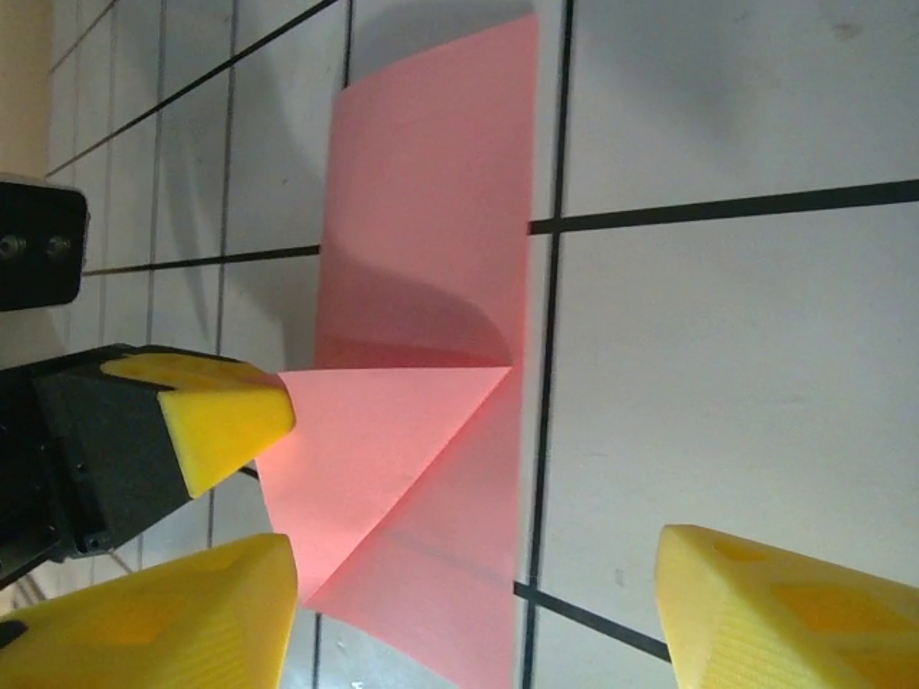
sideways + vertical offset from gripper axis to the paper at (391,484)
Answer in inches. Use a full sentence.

In the gripper frame, pointing the fingers straight at the paper at (391,484) calls for a shift of 1.0 in left and 2.1 in down.

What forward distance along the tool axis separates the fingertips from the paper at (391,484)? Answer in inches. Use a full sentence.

The forward offset of the paper at (391,484) from the gripper's fingertips along the tool axis is 3.2 in.

